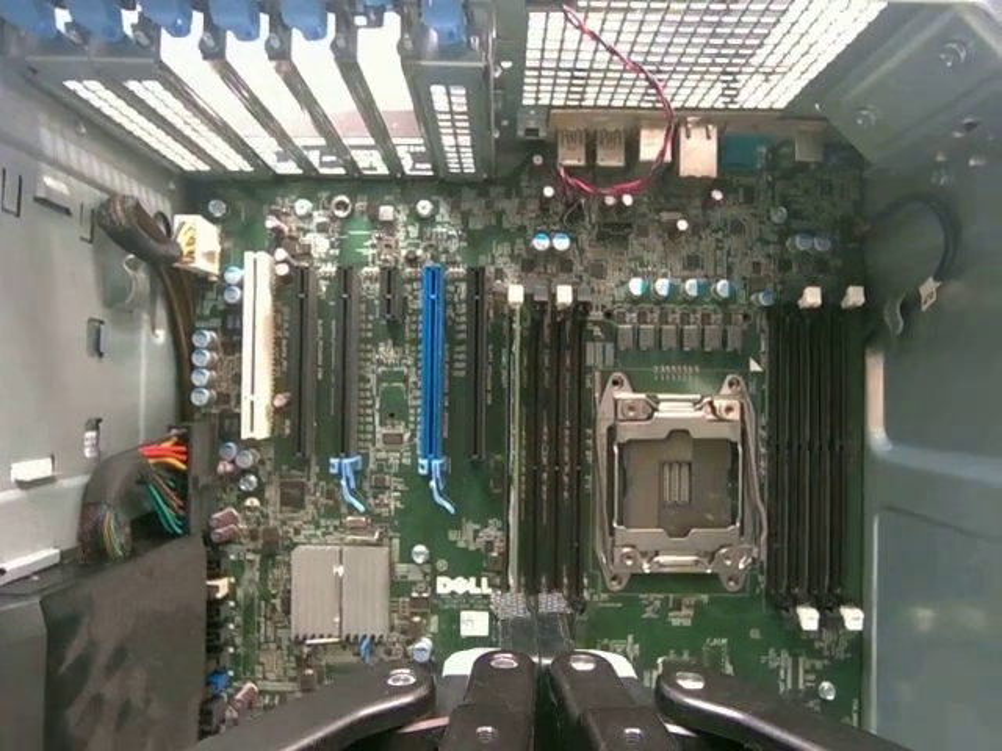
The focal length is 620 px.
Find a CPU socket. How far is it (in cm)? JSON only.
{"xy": [674, 515], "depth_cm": 29.0}
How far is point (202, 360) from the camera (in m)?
0.287
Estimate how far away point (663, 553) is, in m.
0.289
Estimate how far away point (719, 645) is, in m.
0.292
